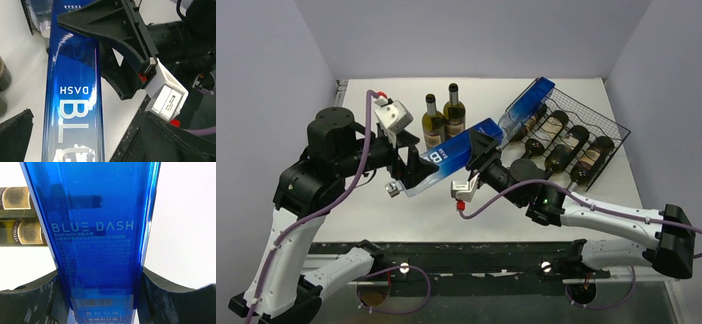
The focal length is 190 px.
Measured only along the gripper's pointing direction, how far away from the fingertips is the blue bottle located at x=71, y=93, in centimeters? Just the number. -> 4.7
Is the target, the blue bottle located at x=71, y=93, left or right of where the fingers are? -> left
